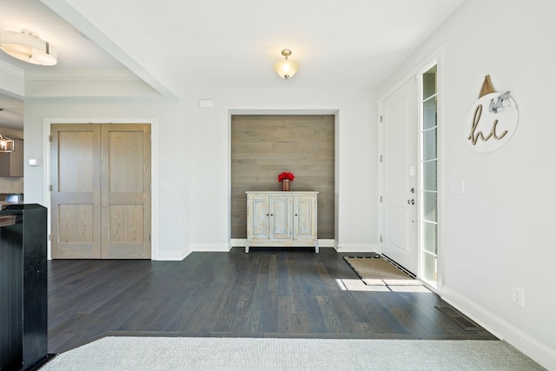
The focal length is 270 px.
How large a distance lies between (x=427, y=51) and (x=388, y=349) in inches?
114

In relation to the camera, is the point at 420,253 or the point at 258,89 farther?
the point at 258,89

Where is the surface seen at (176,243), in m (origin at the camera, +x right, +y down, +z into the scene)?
(-1.48, 0.85, 4.01)

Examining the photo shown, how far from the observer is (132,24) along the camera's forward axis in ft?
8.61

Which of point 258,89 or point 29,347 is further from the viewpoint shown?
point 258,89

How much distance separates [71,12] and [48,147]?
9.52 feet

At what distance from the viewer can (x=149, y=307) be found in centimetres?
246

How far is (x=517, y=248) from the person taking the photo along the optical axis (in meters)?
1.84

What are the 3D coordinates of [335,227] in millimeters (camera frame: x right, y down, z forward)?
(990, 715, 4707)

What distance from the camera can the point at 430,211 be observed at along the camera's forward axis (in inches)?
118

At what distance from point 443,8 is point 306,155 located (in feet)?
9.11

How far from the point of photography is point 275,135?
4797 mm

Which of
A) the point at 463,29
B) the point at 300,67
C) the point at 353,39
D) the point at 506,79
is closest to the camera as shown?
the point at 506,79

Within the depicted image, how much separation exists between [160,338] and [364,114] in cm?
402

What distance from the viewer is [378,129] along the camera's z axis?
435 cm

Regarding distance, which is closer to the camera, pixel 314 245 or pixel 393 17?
pixel 393 17

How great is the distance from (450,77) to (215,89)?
10.7 feet

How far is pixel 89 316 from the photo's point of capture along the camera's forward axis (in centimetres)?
229

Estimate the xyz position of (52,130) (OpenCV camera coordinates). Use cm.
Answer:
(-330, -80, 402)

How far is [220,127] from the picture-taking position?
14.5 feet

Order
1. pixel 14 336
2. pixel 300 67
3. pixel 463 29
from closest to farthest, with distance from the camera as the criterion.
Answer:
pixel 14 336
pixel 463 29
pixel 300 67

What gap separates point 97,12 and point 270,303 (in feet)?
9.14

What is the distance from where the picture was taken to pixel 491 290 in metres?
2.06
